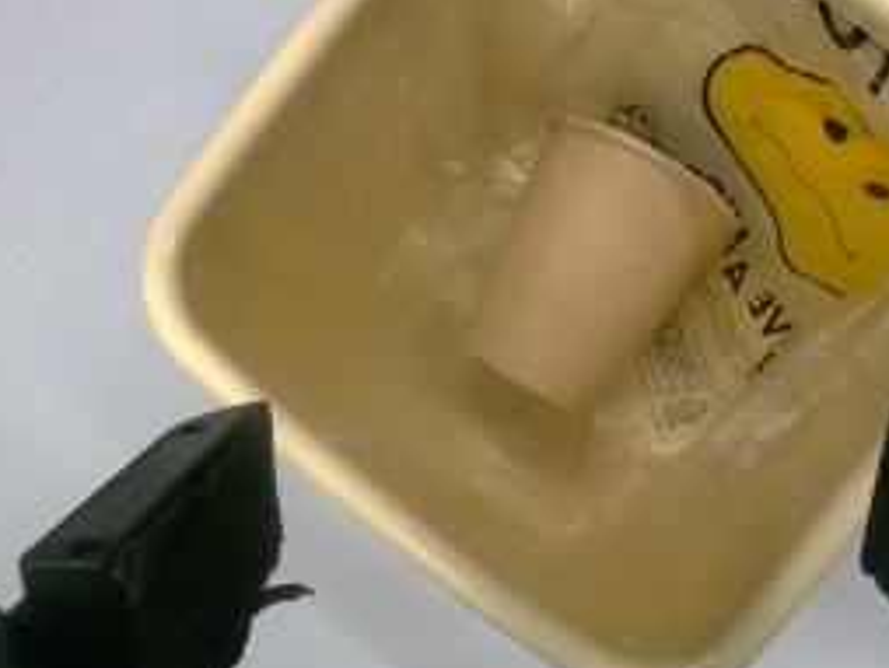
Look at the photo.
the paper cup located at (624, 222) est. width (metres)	0.056
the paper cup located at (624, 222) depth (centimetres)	23.4
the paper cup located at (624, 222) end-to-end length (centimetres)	8.2
